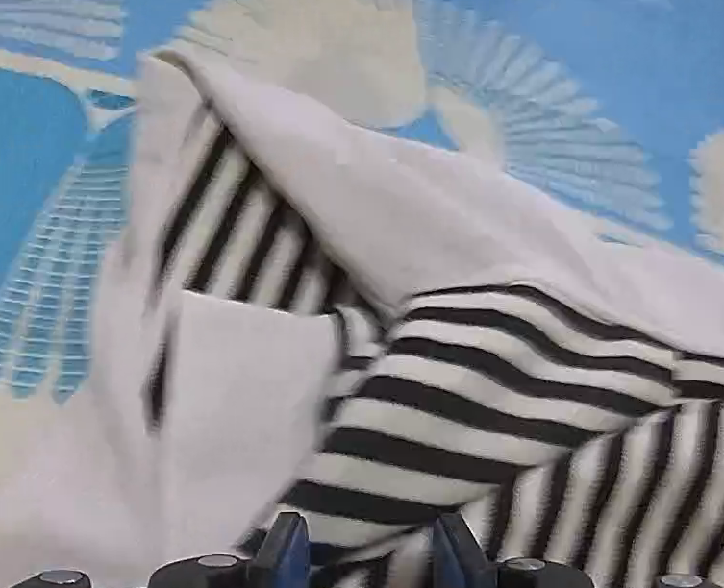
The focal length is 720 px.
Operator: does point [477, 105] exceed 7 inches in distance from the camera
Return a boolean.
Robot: true
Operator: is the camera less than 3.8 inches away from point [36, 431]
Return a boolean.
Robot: false
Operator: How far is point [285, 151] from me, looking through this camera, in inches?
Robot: 10.5 inches
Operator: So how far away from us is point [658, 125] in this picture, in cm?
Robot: 43.0 centimetres
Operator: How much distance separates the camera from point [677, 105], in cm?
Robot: 45.6 centimetres
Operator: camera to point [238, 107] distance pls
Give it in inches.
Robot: 10.8 inches
